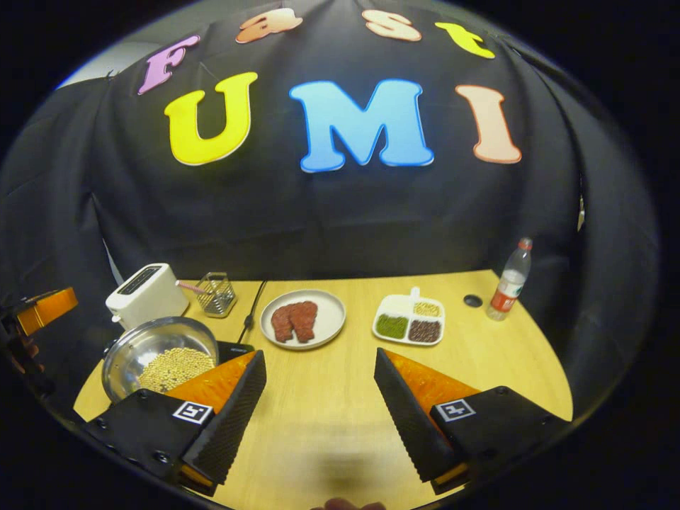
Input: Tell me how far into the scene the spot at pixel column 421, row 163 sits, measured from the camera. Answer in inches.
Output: Approximately 21.2 in
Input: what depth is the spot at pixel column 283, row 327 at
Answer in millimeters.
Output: Approximately 481 mm
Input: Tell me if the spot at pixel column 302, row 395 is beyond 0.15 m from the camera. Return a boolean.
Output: True
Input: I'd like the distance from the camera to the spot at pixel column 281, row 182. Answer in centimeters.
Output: Approximately 57.2 cm
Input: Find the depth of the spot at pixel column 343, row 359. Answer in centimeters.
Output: Approximately 41.2 cm
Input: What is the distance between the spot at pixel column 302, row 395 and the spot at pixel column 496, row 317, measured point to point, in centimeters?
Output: Approximately 47.4 cm
